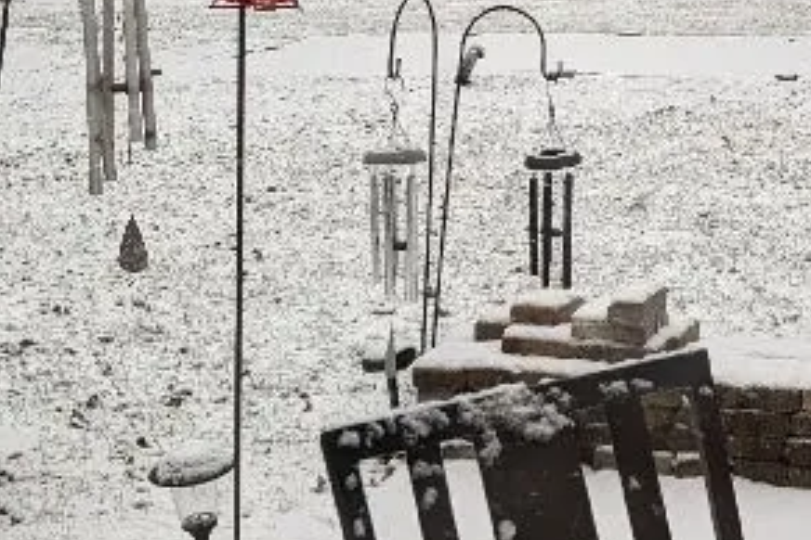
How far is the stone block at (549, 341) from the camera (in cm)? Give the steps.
Endpoints: (502, 345), (584, 345)
Physical span ≈ 24.1 cm
Span in pixels = 584 - 502 = 82 px
Focal length ≈ 1650 px
Depth = focal length * physical span / span in pixels = 1650 * 24.1 / 82 = 484.9 cm
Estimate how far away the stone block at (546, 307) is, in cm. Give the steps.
Endpoints: (510, 303), (581, 306)
Physical span ≈ 21.2 cm
Span in pixels = sqrt((581 - 510)^2 + (306 - 303)^2) = 71 px
Depth = focal length * physical span / span in pixels = 1650 * 21.2 / 71 = 492.7 cm
